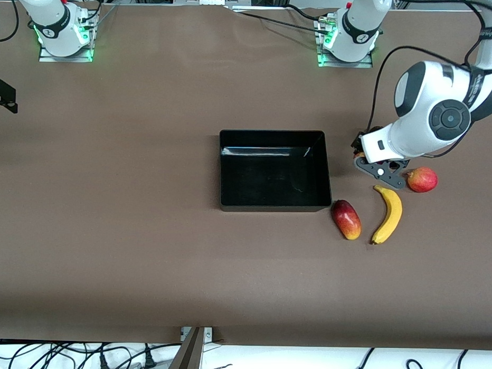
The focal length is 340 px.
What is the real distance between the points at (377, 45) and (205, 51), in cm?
63.3
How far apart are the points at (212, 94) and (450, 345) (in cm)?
103.5
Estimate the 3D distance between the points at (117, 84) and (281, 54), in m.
0.608
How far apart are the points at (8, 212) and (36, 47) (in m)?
0.623
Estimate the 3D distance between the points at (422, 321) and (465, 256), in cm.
24.6
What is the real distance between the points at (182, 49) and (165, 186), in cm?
52.4
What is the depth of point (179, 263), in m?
1.027
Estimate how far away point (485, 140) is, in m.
1.157
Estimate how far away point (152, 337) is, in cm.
95.9
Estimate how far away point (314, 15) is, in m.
1.295
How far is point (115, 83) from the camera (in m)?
1.230
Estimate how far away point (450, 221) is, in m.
1.071
